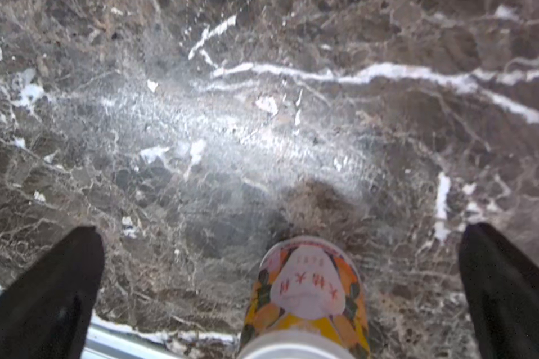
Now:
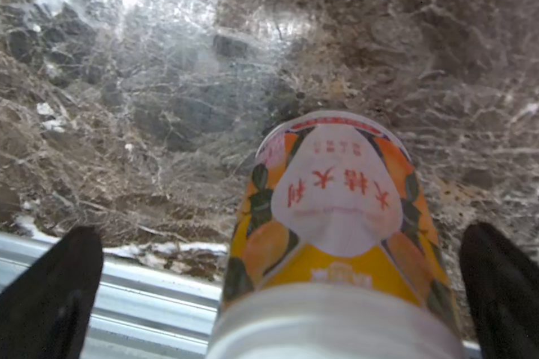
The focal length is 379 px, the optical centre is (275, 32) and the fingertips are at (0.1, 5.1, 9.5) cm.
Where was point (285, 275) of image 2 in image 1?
[276, 327]
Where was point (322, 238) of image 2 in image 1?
[296, 309]
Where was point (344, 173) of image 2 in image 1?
[312, 275]
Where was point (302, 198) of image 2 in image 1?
[288, 289]
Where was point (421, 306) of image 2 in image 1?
[345, 353]
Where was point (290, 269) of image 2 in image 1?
[279, 325]
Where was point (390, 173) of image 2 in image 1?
[341, 279]
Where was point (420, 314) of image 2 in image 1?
[345, 353]
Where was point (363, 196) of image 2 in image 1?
[322, 290]
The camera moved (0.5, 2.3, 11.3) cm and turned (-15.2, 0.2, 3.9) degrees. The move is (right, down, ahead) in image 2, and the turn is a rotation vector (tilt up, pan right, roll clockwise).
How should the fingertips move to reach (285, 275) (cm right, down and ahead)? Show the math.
Match in image 1: (276, 327)
Lens distortion: small, but non-square pixels can throw off triangulation
Depth by eye ≈ 8.9 cm
Right of the camera ≈ 0.2 cm
Down from the camera ≈ 5.3 cm
Offset = (right, down, depth) − fingertips = (0.2, 5.3, 8.9) − (0.1, 5.1, 9.5) = (0.1, 0.2, -0.6) cm
Between the fingers? yes
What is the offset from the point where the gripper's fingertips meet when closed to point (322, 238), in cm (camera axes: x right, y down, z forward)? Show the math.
Match in image 1: (296, 309)
Lens distortion: small, but non-square pixels can throw off triangulation
Depth by eye ≈ 9.4 cm
Right of the camera ≈ 1.1 cm
Down from the camera ≈ 4.8 cm
Offset = (right, down, depth) − fingertips = (1.1, 4.8, 9.4) − (0.1, 5.1, 9.5) = (1.0, -0.3, -0.1) cm
Between the fingers? yes
